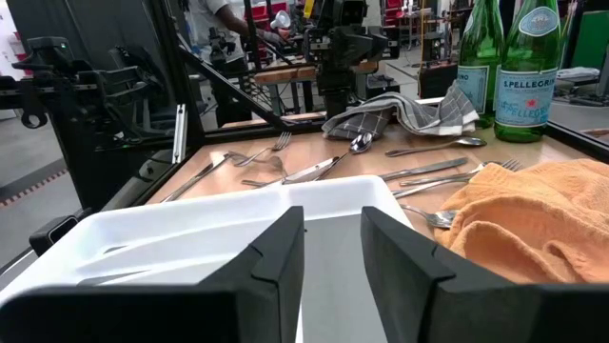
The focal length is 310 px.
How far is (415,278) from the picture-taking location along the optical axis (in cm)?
6.7

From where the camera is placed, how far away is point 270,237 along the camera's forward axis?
79 mm

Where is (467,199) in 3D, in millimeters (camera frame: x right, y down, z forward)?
(193, 33, 361)

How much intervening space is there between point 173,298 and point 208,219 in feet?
1.271

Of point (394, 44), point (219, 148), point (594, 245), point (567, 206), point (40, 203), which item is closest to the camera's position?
point (594, 245)

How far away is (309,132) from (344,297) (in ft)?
1.615

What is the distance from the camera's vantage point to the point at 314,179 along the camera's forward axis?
512 mm

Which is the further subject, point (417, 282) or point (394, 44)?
point (394, 44)

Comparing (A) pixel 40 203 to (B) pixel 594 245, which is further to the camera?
(A) pixel 40 203

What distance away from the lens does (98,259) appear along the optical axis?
0.355 metres

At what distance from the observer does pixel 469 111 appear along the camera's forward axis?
0.568 m

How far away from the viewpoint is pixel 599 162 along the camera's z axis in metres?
0.407

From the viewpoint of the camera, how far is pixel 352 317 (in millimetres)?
261

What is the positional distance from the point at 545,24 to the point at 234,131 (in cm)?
62.3

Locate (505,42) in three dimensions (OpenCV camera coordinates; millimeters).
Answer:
(342, -217, 515)

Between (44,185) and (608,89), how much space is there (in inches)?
198.95

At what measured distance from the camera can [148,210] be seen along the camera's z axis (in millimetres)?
398
